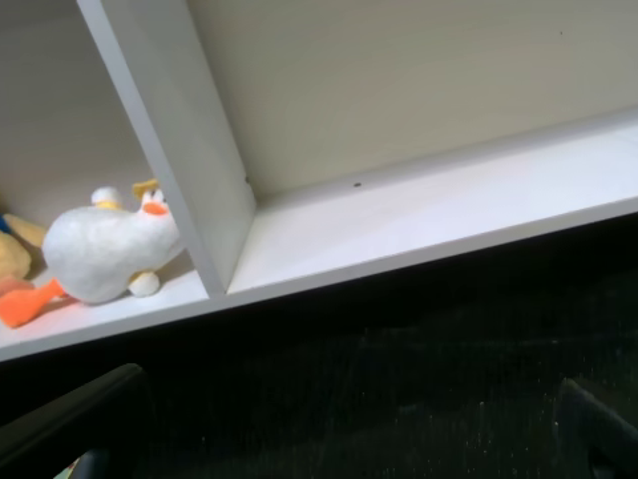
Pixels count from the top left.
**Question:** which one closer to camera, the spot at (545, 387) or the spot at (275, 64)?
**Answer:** The spot at (545, 387)

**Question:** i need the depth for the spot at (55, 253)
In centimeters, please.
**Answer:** 34.2 cm

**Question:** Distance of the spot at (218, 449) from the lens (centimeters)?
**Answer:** 31.6 cm

